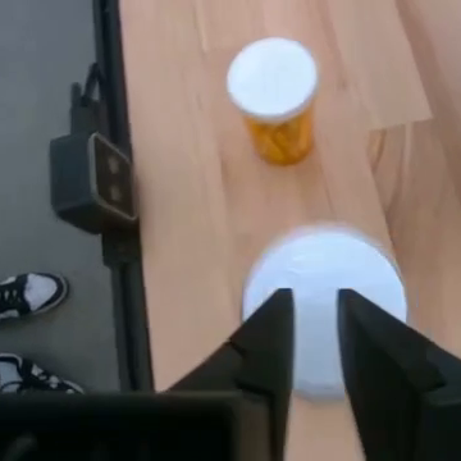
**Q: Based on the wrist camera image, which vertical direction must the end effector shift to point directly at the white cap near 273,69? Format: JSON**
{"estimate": "up"}

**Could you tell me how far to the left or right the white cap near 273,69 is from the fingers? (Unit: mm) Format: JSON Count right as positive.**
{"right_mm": -14}

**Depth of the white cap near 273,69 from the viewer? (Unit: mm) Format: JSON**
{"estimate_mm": 206}

